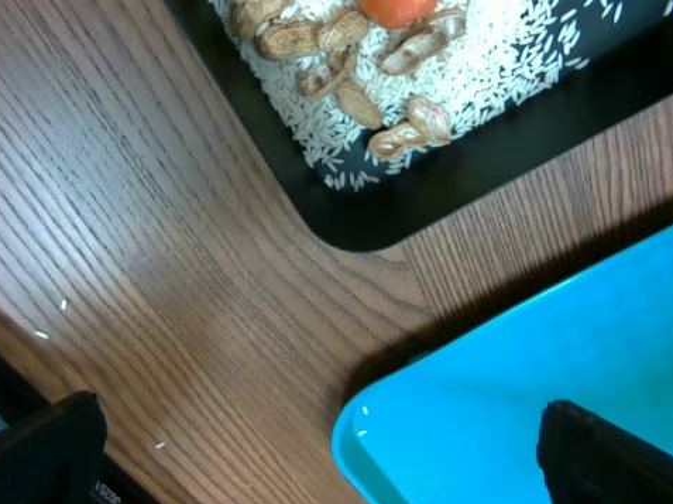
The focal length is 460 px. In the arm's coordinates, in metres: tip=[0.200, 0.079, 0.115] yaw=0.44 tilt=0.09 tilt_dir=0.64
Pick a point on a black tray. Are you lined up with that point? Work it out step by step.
Black tray: at (662, 54)
Going straight down, the gripper lands at: (298, 215)
Gap right in the image ~ 0.136 m
Gap up in the image ~ 0.068 m
Image right, in the arm's axes = (cos(yaw), sin(yaw)) = (cos(0.44), sin(0.44)) = (0.905, 0.426)
Image up, in the arm's axes = (-sin(yaw), cos(yaw)) = (-0.426, 0.905)
Move = gap right * image right + gap up * image up = 0.136 * (0.905, 0.426) + 0.068 * (-0.426, 0.905) = (0.094, 0.119) m
New position = tip + move = (0.200, 0.079) + (0.094, 0.119) = (0.294, 0.198) m
Length of the move = sqrt(0.094**2 + 0.119**2) = 0.152 m
Lined up (within 0.02 m)? 0.152 >= 0.02, so no
